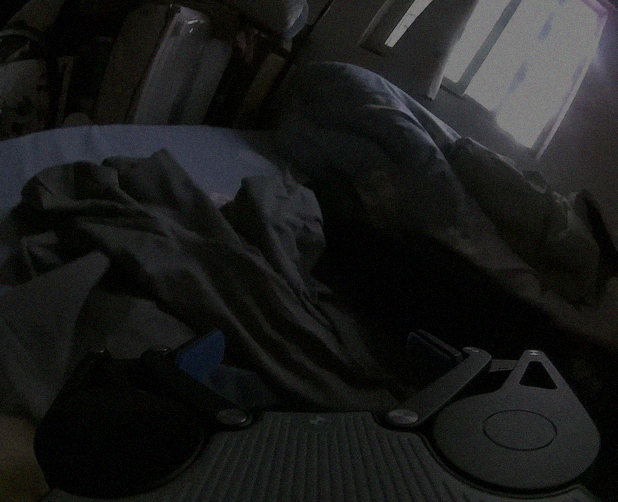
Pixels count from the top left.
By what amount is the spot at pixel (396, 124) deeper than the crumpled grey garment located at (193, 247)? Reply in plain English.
The spot at pixel (396, 124) is more remote from the camera than the crumpled grey garment located at (193, 247) by 37.0 cm.

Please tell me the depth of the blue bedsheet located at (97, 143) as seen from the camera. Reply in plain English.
In this image, the depth of the blue bedsheet located at (97, 143) is roughly 31.3 cm.

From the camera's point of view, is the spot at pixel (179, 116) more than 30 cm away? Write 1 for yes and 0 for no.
1

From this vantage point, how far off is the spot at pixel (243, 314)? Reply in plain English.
The spot at pixel (243, 314) has a depth from the camera of 19.2 cm.

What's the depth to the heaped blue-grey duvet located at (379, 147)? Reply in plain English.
The depth of the heaped blue-grey duvet located at (379, 147) is 59.8 cm.

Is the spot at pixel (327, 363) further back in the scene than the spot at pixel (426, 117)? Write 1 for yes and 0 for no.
0

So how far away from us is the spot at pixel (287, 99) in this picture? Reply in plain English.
Along the camera's viewing axis, the spot at pixel (287, 99) is 105.0 cm out.

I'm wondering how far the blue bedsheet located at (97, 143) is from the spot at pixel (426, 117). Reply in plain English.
The real-world distance between the spot at pixel (426, 117) and the blue bedsheet located at (97, 143) is approximately 76.9 cm.

